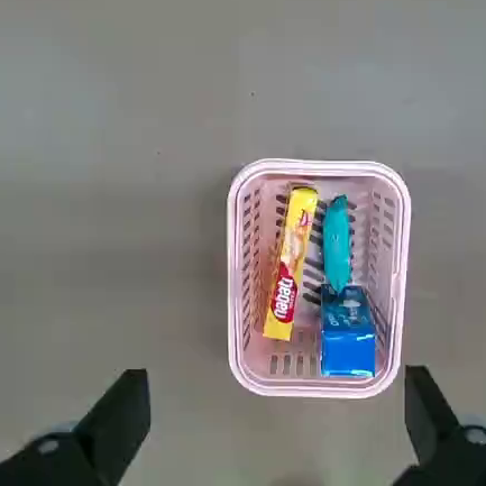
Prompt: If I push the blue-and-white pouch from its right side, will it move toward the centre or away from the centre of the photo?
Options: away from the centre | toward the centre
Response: toward the centre

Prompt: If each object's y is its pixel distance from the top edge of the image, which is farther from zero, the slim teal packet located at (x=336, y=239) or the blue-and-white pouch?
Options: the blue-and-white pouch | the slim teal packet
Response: the blue-and-white pouch

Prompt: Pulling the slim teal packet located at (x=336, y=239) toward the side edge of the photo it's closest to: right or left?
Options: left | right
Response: right

